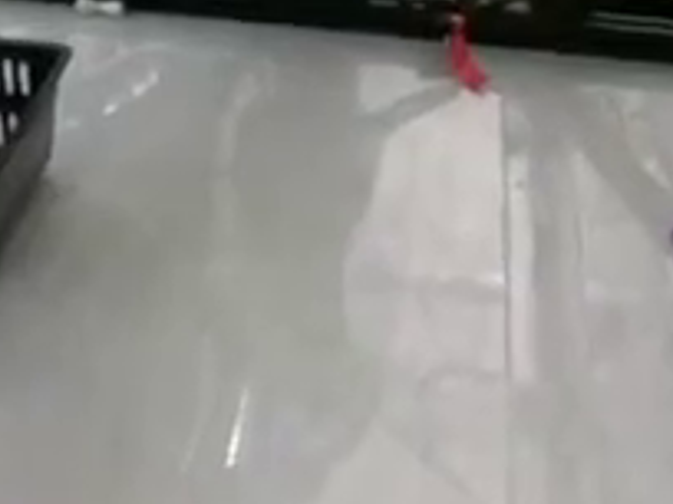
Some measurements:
- The spot at pixel (34,387) is how far from the camera?
- 0.390 metres
- The spot at pixel (196,406) is how far from the camera?
- 0.385 metres
- The spot at pixel (608,18) is how far from the camera?
- 0.620 metres
- The spot at pixel (28,4) is how far from the camera?
- 0.625 metres
- The spot at pixel (301,410) is how far from the camera?
- 0.386 metres
- The spot at pixel (364,472) is how far from the camera?
- 0.363 metres
